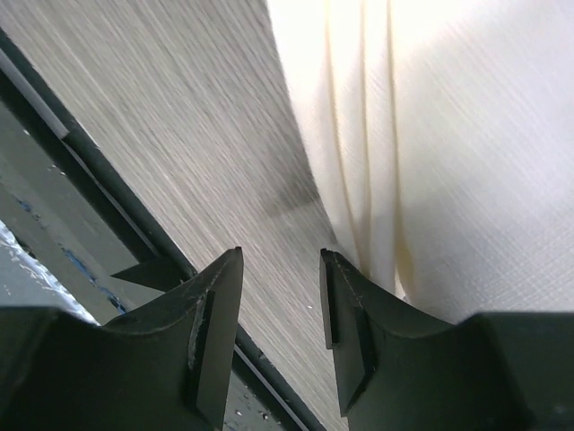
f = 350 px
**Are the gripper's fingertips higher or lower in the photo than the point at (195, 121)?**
Lower

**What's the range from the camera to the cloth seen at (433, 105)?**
Approximately 0.114 metres

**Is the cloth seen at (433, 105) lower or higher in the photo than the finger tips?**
Higher

